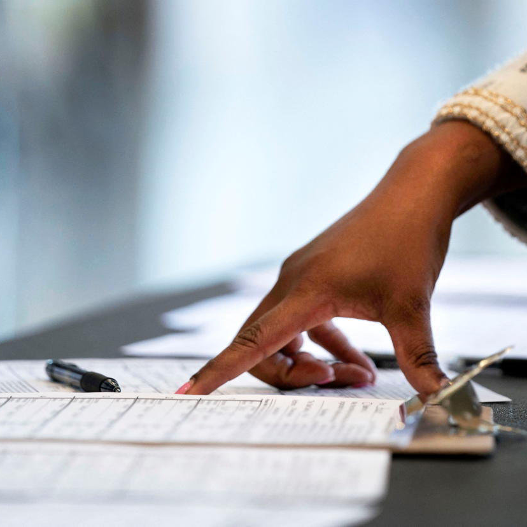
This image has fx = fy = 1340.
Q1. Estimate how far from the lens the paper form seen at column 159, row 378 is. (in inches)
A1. Around 26.0 inches.

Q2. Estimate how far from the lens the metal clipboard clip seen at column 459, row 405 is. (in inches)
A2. Around 20.8 inches.

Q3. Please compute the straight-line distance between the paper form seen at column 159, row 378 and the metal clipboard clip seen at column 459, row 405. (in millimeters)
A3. Around 186 millimeters.

